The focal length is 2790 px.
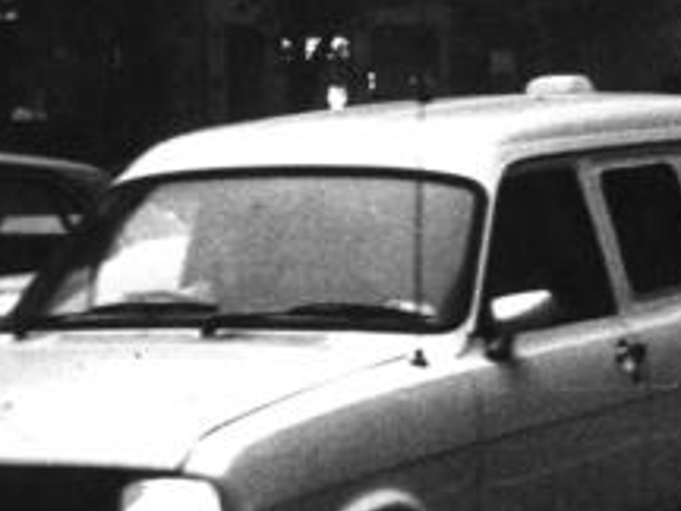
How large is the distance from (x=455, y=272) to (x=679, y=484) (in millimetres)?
1584

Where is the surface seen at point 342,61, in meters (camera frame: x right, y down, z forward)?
(0.02, -3.06, 44.09)

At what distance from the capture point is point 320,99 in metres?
44.1

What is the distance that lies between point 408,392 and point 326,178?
1.06 m

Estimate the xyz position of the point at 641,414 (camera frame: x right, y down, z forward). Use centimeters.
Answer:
(96, 51, 886)

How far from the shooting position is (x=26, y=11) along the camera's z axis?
29761mm

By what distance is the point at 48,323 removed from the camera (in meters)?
8.14

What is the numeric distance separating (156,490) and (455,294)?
1.58 m

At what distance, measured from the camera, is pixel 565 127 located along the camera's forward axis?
29.0 feet

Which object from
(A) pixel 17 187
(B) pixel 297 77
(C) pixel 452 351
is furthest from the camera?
(B) pixel 297 77

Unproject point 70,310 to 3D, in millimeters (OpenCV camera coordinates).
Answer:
(-784, 160, 8205)

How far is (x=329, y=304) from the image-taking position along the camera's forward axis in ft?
25.7

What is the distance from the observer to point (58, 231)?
10.6m

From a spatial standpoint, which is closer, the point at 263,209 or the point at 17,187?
the point at 263,209

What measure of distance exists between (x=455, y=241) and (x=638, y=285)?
121 centimetres

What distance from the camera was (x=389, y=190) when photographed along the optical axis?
26.9 feet

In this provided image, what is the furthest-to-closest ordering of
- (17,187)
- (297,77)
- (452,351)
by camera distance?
(297,77) → (17,187) → (452,351)

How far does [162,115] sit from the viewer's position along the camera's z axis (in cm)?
3964

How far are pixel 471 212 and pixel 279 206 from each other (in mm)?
568

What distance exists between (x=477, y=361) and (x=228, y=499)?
1.45 metres

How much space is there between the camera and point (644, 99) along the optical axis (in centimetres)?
981

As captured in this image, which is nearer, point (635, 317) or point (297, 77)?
point (635, 317)
